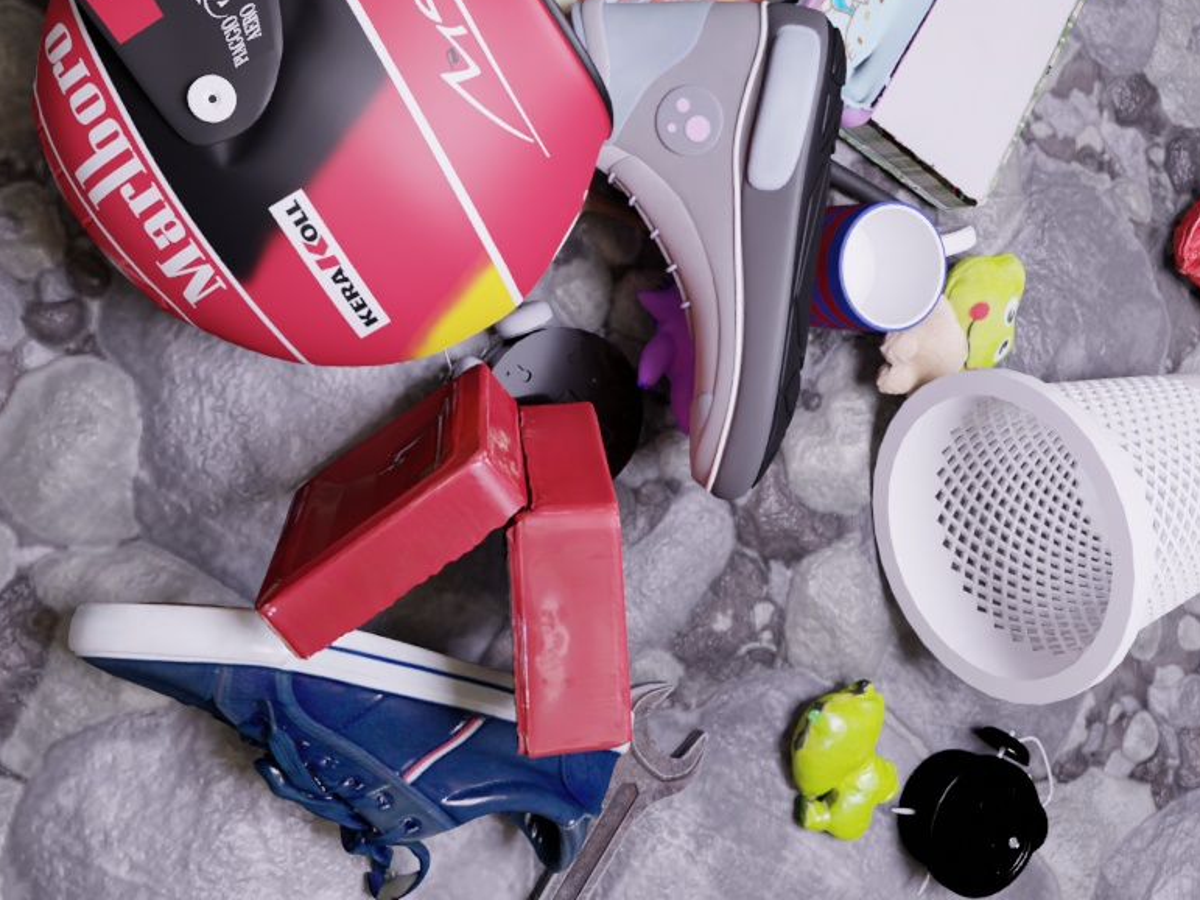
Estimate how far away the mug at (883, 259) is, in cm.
85.3
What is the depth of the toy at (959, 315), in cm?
88.5
